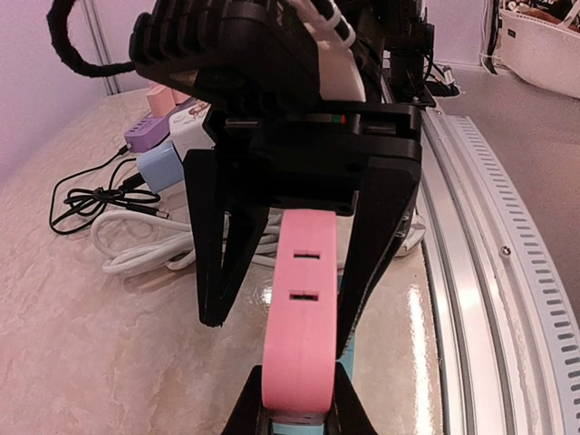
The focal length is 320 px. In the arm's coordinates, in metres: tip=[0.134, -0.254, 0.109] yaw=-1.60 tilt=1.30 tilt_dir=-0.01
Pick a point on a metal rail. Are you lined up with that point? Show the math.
Metal rail: at (489, 299)
Spot straight below the gripper: (295, 376)
Offset right in the picture ≈ 0.145 m
Offset up in the picture ≈ 0.077 m
Picture right, in the arm's axes = (cos(yaw), sin(yaw)) = (cos(-1.60), sin(-1.60)) = (-0.029, -1.000)
Picture up, in the arm's axes = (-sin(yaw), cos(yaw)) = (1.000, -0.029)
Move = offset right × picture right + offset up × picture up = 0.145 × (-0.029, -1.000) + 0.077 × (1.000, -0.029) = (0.073, -0.147) m
Target = tip + move = (0.134, -0.254) + (0.073, -0.147) = (0.207, -0.401) m
Length of the move = √(0.073² + (-0.147)²) = 0.164 m
Lined up (within 0.02 m)? 0.164 ≥ 0.02, so no
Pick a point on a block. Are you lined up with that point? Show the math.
Block: at (304, 299)
Spot straight below the gripper: (295, 376)
Offset right in the picture ≈ 0.007 m
Offset up in the picture ≈ 0.007 m
Picture right, in the arm's axes = (cos(yaw), sin(yaw)) = (cos(-1.60), sin(-1.60)) = (-0.029, -1.000)
Picture up, in the arm's axes = (-sin(yaw), cos(yaw)) = (1.000, -0.029)
Move = offset right × picture right + offset up × picture up = 0.007 × (-0.029, -1.000) + 0.007 × (1.000, -0.029) = (0.007, -0.007) m
Target = tip + move = (0.134, -0.254) + (0.007, -0.007) = (0.141, -0.261) m
Length of the move = √(0.007² + (-0.007)²) = 0.010 m
Lined up (within 0.02 m)? 0.010 < 0.02, so yes
